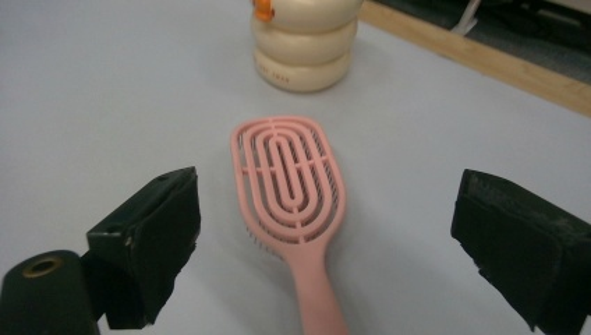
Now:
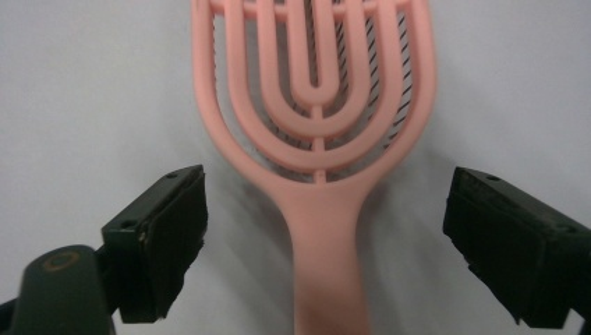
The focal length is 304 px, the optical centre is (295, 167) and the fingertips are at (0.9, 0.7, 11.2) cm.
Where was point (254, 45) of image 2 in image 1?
[262, 185]
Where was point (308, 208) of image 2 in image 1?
[298, 256]
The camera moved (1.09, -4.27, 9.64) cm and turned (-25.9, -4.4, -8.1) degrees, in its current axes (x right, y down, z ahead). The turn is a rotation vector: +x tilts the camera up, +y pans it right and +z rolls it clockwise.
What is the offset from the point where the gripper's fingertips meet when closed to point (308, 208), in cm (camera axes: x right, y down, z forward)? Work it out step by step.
Same point in image 1: (298, 256)
Lens distortion: small
Without the rotation = (298, 256) rotated by (25.9, 4.4, 8.1) degrees = (319, 117)
Parallax in y = 117 - 208 = -91 px
Pixels from centre = 117 - 167 = -50 px
Depth = (focal length * move down - pixels from centre * move ahead) / parallax = (304 * (-4.27) - (-50) * 9.64) / (-91) = (-1298.08 - (-482)) / (-91) = -816.08 / (-91) = 9.0 cm
Right of the camera = (x - centre x) * depth / focal length = (308 - 295) * 9.0 / 304 = 0.4 cm
Down from the camera = (y - centre y) * depth / focal length = (208 - 167) * 9.0 / 304 = 1.2 cm
From the fingertips = (right, down, depth) - fingertips = (0.4, 1.2, 9.0) - (0.9, 0.7, 11.2) = (-0.5, 0.5, -2.2) cm
Between the fingers? yes
